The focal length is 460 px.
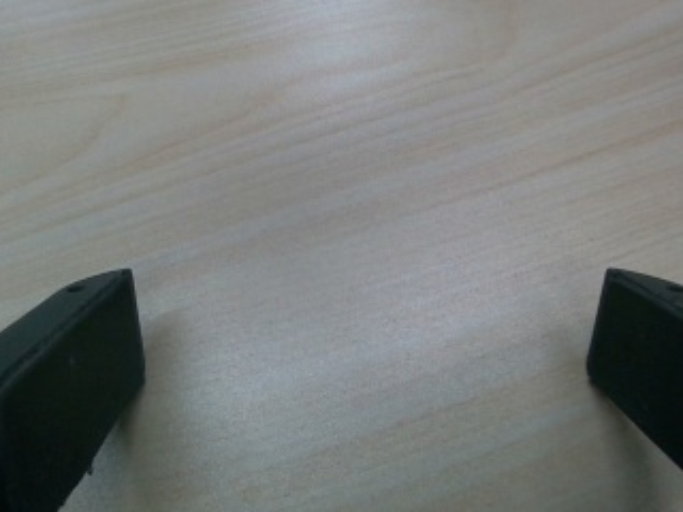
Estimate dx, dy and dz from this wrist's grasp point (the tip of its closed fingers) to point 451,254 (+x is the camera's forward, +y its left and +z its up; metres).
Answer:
(0.017, -0.027, 0.008)

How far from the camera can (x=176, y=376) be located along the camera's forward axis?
11.5 centimetres

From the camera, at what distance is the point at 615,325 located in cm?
8.9

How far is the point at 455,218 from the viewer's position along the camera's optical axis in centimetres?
13.5

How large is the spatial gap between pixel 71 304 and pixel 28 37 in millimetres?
131

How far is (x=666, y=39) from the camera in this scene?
166mm

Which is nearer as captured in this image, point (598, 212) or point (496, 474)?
point (496, 474)

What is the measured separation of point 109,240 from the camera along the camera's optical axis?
12.7 centimetres

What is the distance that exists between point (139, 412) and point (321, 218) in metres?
0.07

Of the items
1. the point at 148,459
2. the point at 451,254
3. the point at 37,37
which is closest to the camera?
the point at 148,459

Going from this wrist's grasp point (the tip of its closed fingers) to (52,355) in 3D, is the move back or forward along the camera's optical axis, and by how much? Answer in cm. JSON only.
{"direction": "back", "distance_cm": 5.0}

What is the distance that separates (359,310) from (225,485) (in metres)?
0.05

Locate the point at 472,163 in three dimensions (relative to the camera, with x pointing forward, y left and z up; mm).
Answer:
(142, -40, 28)

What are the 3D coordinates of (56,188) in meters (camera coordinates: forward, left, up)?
(0.131, 0.083, 0.020)

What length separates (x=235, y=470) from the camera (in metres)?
0.11

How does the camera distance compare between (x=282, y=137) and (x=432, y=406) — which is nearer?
(x=432, y=406)

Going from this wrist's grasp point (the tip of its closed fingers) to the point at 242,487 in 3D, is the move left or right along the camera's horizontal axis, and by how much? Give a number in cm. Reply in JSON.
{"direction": "left", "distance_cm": 2.7}

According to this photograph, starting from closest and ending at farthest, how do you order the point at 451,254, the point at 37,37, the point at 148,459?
the point at 148,459 < the point at 451,254 < the point at 37,37

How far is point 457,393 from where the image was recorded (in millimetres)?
118

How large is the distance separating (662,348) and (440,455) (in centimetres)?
5.5

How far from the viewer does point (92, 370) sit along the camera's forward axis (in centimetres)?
7.4

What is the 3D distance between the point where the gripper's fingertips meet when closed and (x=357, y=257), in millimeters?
17

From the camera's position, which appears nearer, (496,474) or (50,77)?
(496,474)

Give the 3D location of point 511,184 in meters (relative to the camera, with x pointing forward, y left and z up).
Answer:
(0.140, -0.050, 0.021)

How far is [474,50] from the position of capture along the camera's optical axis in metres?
0.16

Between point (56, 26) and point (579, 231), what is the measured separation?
183mm

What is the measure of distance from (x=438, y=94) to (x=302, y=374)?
0.10 m
